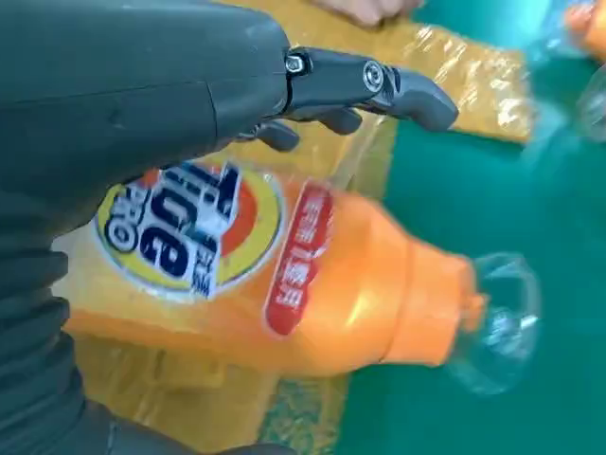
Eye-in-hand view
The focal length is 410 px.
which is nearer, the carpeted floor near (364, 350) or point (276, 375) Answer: Not in this picture.
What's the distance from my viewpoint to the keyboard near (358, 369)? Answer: Not found.
i need the depth for point (191, 304) Answer: 0.157 m.
Find an orange detergent bottle and give the pixel. Answer: (336, 275)
Straight-line distance, point (367, 316) to point (138, 259)? Answer: 0.088 m.
